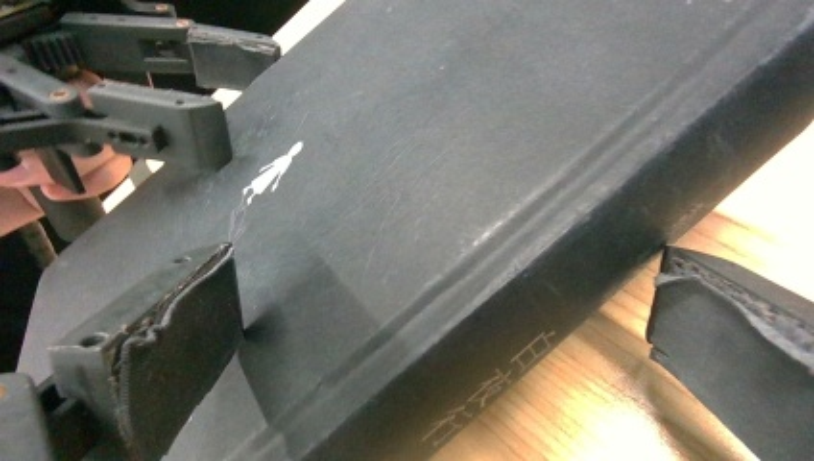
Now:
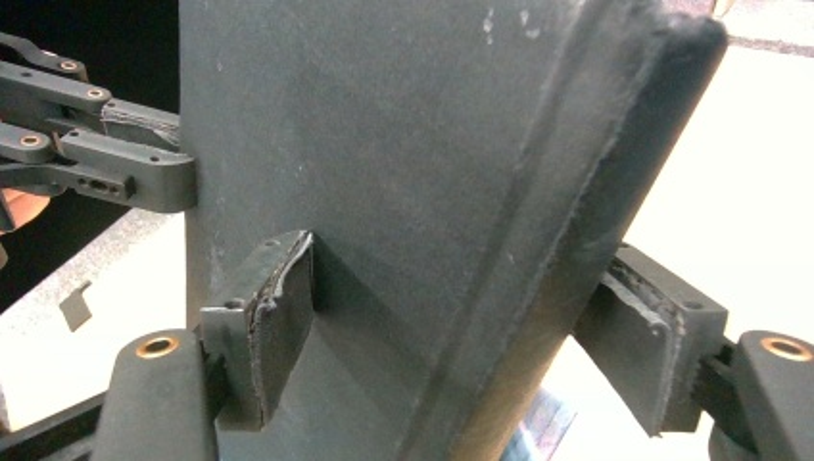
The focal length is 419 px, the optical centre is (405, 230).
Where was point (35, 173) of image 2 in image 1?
moved
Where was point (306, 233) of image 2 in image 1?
moved
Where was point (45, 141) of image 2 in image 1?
moved
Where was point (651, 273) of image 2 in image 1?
on the gripper
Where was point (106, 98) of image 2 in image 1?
moved
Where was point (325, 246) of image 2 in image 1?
moved
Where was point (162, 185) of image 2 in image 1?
moved
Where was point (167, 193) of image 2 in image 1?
moved
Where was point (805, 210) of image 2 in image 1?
out of view
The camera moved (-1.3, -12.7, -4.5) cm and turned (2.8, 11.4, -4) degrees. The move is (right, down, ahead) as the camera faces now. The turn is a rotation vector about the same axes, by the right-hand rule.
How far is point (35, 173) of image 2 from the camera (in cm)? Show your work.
In image 1: it moved, so can't triangulate
Depth by eye ≈ 13.4 cm
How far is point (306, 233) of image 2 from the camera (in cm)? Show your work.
In image 1: it moved, so can't triangulate
Depth by eye ≈ 9.2 cm
